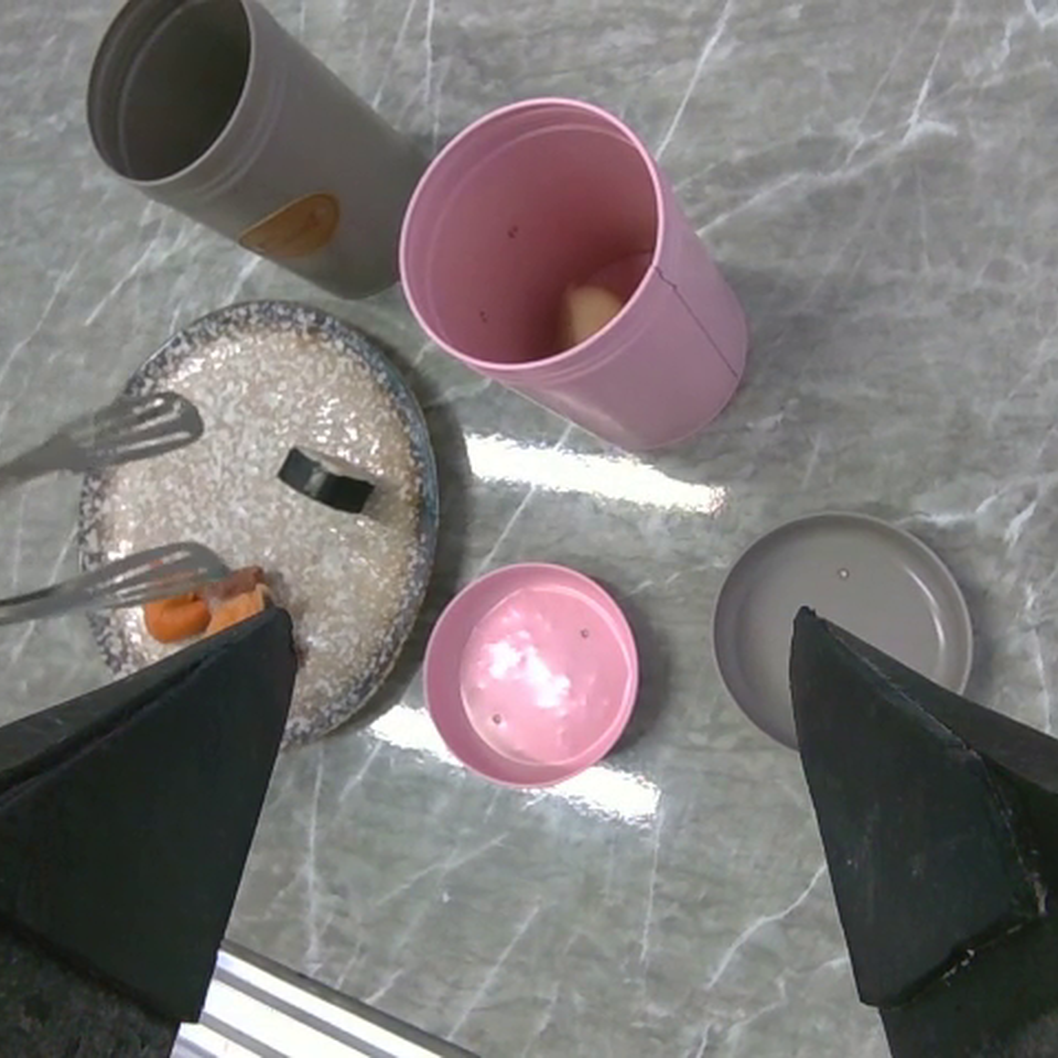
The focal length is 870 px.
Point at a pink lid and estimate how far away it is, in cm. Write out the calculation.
Pixel: (534, 662)
Edges: (531, 565), (531, 783)
Size in the image = 783 − 565 = 218 px
Physical size ≈ 11.0 cm
Depth = focal length × physical size / size in the image = 870 × 11.0 / 218 = 43.9 cm
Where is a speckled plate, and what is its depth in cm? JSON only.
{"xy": [278, 375], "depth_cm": 53.7}
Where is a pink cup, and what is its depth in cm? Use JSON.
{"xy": [543, 203], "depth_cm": 38.8}
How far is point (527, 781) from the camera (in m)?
0.42
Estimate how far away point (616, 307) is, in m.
0.44
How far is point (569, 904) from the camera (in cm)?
44.5
